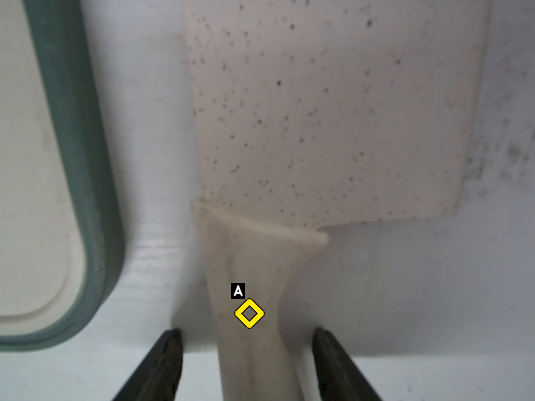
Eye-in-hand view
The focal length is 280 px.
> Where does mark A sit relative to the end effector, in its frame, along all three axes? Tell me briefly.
About 0.3 cm right, 2.4 cm up and 0.8 cm back.
